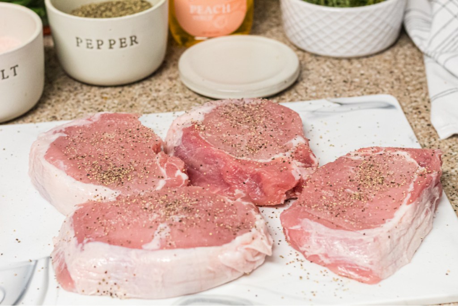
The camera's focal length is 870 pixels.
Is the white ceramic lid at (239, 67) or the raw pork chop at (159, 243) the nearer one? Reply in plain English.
Closer: the raw pork chop
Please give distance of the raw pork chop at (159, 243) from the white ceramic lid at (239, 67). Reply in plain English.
I'd say 0.230 m.
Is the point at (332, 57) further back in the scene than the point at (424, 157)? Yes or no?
yes
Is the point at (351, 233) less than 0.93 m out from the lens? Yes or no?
yes
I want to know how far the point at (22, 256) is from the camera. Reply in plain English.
It's about 0.523 m away.
